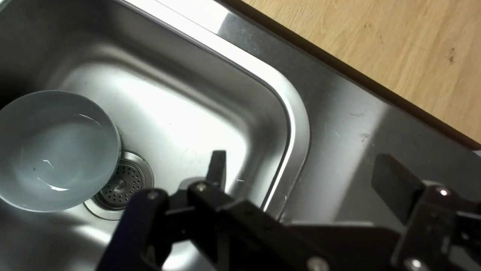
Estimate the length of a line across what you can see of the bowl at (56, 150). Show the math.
Actual size ≈ 18.3 cm
Edges: (60, 90), (60, 210)
Apparent size = 210 − 90 = 120 px
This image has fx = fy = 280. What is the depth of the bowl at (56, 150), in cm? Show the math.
Distance from the camera = focal length × actual size ÷ apparent size = 280 × 18.3 ÷ 120 = 42.7 cm
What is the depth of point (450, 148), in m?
0.441
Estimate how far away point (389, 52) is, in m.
0.433
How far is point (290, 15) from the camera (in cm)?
41.3
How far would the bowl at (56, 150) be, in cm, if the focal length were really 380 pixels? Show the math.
Distance from the camera = focal length × actual size ÷ apparent size = 380 × 18.3 ÷ 120 = 58.0 cm
